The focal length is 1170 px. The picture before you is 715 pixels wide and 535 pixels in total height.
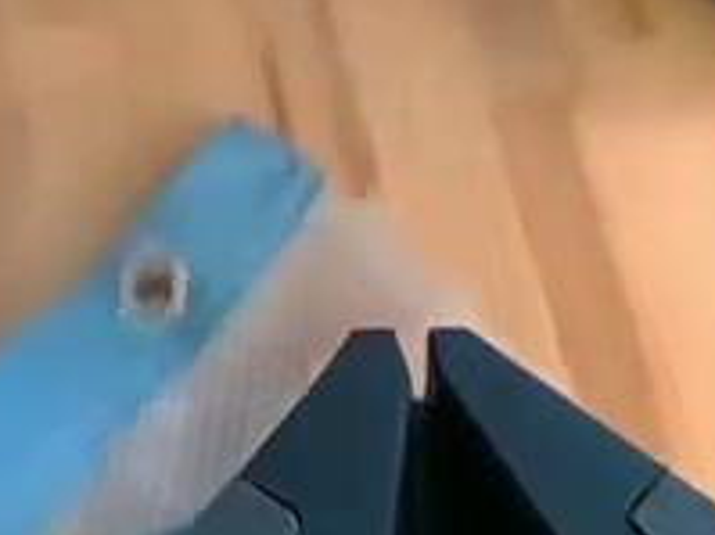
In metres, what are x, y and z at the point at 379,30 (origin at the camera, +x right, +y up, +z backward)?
(0.005, 0.064, -0.312)

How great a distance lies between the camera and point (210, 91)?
0.273 metres

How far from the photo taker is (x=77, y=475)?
21.1 cm

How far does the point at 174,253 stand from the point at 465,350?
150 mm

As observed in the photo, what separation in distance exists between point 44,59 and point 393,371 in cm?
17.9

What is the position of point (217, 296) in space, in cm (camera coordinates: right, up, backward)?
(-3.0, -0.6, -24.4)

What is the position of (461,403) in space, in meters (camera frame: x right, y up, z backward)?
(0.008, -0.010, -0.088)

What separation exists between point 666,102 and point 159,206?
193 millimetres

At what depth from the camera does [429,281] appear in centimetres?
28.6

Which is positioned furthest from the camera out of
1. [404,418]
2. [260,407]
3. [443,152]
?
[443,152]

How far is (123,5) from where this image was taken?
268 mm

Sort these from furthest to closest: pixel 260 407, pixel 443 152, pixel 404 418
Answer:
pixel 443 152 > pixel 260 407 > pixel 404 418

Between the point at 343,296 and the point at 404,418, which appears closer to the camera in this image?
the point at 404,418

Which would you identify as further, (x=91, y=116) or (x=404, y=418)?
(x=91, y=116)

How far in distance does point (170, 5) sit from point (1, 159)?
0.211 ft

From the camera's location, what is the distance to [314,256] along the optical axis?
0.864 ft

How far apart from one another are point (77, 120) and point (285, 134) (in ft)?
0.175

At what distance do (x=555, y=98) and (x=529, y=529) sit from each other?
0.283 meters

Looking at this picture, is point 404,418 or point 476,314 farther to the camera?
point 476,314

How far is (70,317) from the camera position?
0.747ft

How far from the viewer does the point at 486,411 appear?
0.283 ft

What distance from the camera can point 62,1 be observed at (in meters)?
0.259

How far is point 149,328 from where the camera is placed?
0.233 m
